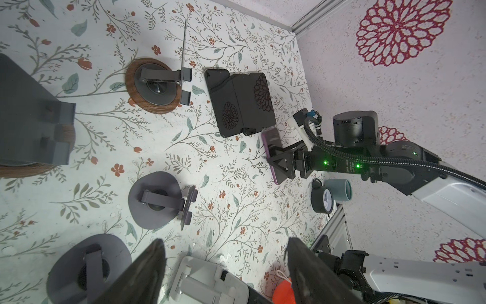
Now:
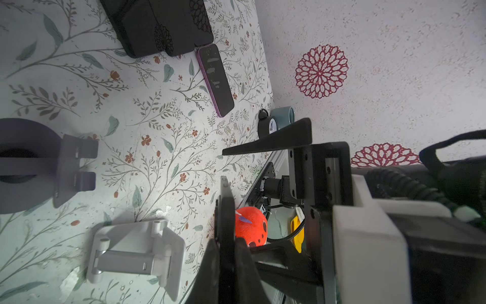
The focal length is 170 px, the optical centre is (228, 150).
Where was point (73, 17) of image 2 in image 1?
[199, 117]
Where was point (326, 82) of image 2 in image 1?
hidden
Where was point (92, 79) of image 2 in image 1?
[201, 150]
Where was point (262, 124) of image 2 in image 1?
[315, 193]
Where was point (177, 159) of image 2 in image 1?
[240, 213]
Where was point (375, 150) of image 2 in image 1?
[470, 246]
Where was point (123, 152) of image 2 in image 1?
[208, 200]
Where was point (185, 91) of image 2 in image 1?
[252, 160]
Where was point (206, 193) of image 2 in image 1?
[259, 251]
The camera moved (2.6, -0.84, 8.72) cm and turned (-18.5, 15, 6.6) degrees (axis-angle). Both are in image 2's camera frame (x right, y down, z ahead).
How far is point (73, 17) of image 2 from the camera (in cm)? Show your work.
In image 1: (199, 117)
Lens distortion: small, but non-square pixels can throw off triangulation
Estimated depth ≈ 20.4 cm
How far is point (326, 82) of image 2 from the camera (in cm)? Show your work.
In image 1: hidden, so can't triangulate
Estimated depth ≈ 62.3 cm
